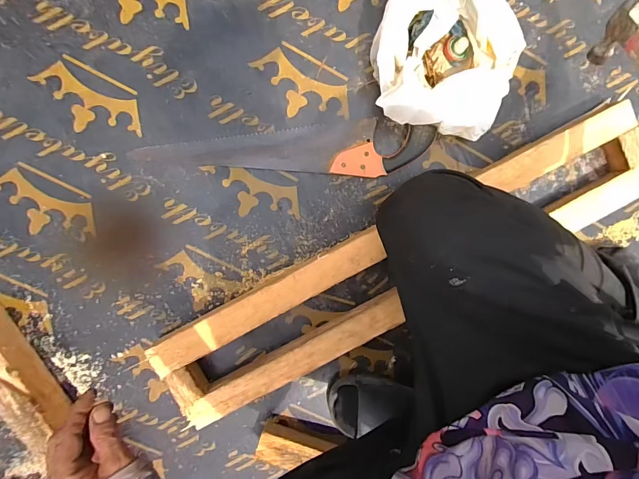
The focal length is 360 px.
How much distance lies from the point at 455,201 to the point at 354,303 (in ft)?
0.913

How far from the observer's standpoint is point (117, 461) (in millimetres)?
343

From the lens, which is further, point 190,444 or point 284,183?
point 190,444

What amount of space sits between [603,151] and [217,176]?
0.642 meters

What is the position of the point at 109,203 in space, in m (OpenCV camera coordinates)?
(-0.329, -0.057, 0.606)

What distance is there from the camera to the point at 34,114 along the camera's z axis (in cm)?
59.8

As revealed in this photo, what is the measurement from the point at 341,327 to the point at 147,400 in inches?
14.50

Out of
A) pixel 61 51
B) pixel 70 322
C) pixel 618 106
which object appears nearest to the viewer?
pixel 618 106

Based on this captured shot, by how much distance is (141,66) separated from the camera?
0.578m

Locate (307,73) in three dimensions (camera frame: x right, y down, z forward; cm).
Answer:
(-1.6, -26.2, 57.4)

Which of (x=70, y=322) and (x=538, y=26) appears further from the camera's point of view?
(x=70, y=322)

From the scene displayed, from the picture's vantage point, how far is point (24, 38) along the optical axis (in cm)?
58.6

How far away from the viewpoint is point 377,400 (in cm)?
57.9

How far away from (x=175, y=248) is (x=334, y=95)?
0.360 meters

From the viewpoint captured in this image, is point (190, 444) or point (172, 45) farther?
point (190, 444)

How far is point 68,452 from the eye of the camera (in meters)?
0.345

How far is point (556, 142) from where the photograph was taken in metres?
0.521

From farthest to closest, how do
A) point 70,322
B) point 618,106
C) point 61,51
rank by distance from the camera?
point 70,322 > point 61,51 > point 618,106

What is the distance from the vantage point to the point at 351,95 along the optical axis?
1.888ft

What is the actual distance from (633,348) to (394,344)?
0.358m

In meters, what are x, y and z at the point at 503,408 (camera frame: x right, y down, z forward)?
(0.174, 0.159, 0.323)

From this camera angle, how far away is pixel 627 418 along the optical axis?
0.251 metres

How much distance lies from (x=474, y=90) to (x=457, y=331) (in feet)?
1.212
